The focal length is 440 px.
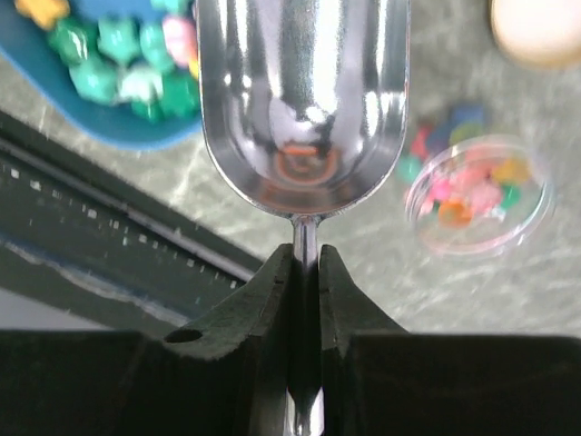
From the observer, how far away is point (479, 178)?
0.856ft

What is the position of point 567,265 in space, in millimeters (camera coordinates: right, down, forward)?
(242, 42, 367)

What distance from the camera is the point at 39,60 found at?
0.212m

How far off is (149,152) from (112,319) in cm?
18.0

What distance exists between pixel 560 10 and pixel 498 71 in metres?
0.043

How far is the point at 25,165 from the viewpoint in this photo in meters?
0.294

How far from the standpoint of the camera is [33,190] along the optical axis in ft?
0.990

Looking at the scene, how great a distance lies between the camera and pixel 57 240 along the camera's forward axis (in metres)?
0.332

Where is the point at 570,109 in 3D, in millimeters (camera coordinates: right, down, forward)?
(179, -70, 265)

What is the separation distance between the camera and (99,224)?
323 millimetres

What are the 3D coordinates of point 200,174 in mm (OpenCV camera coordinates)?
(-59, -29, 296)

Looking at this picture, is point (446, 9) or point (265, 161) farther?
point (446, 9)

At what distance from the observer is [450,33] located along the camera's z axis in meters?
0.233

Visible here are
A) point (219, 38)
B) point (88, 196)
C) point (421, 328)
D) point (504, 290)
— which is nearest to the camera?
point (219, 38)

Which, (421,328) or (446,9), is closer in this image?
(446,9)

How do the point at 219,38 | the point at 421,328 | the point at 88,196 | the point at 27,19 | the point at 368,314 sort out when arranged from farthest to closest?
1. the point at 421,328
2. the point at 88,196
3. the point at 27,19
4. the point at 219,38
5. the point at 368,314

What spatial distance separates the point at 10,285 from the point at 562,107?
1.386 ft

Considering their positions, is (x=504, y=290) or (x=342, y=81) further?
(x=504, y=290)

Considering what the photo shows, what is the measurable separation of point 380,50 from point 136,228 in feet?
0.867

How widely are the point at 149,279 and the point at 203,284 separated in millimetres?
42

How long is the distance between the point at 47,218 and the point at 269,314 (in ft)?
0.932

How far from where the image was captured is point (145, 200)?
0.322 metres

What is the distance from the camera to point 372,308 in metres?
0.091
